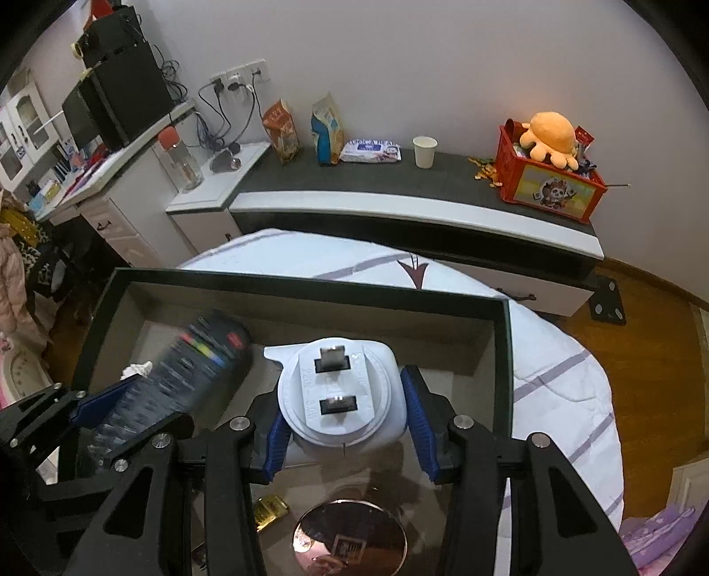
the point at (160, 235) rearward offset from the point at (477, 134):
11.0 cm
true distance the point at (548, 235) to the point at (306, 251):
71.3 cm
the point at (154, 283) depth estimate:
17.4 cm
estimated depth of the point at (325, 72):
64.2 cm
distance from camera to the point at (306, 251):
22.2 cm
